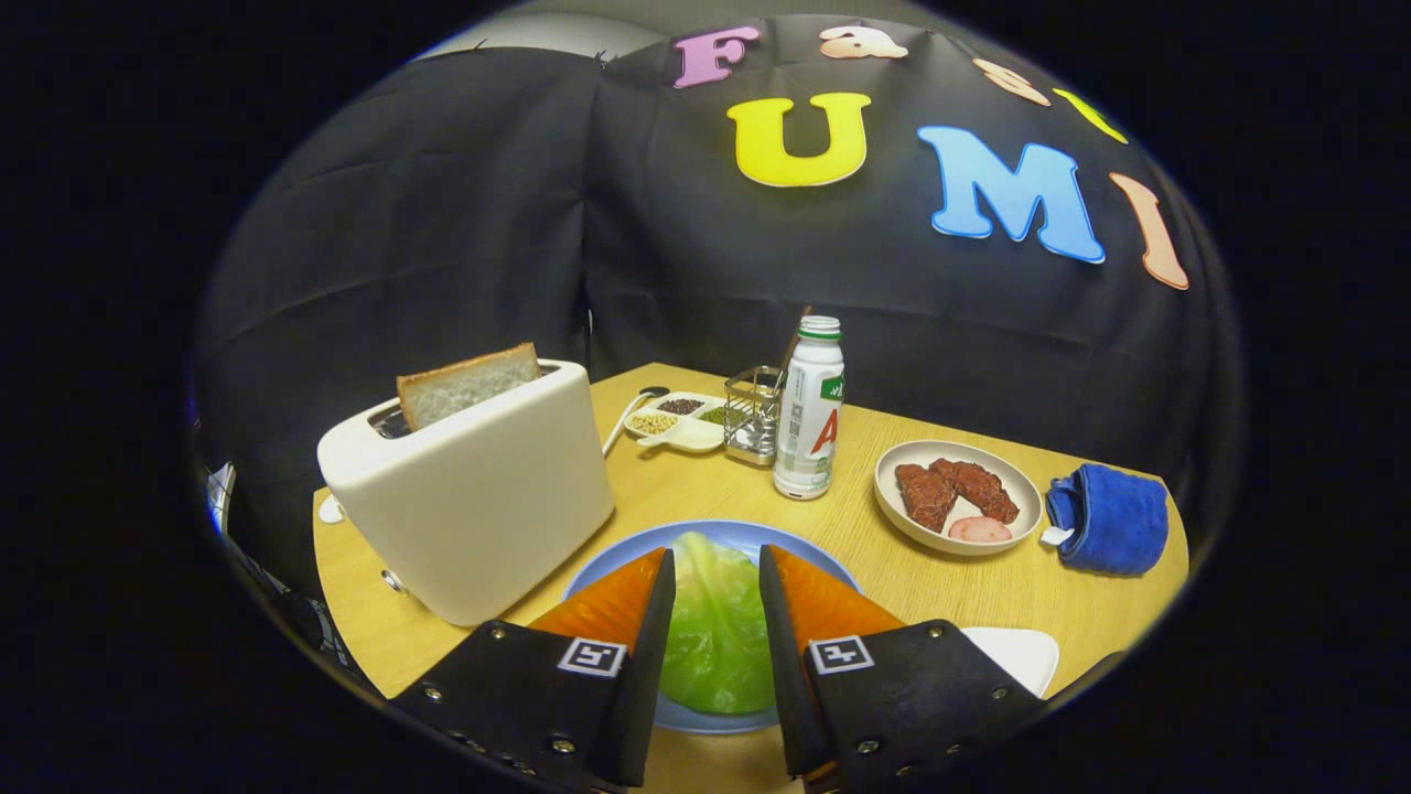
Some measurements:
Prompt: To keep the white bottle at (809, 408) from colliding with the cream toaster, which sideways direction in the image should it not be moved, left or right?
Response: left

Prompt: If the leafy greens were in the middle of the frame, which direction, left or right, would the camera turn to put the cream toaster there instead?
Response: left

Prompt: If you set aside whichever of the white bottle at (809, 408) and the leafy greens is farther from the camera, is the leafy greens what remains?
Response: yes

Prompt: If each object's y is its pixel distance from the top edge of the image, which is nearer zero, the leafy greens or the white bottle at (809, 408)?
Response: the white bottle

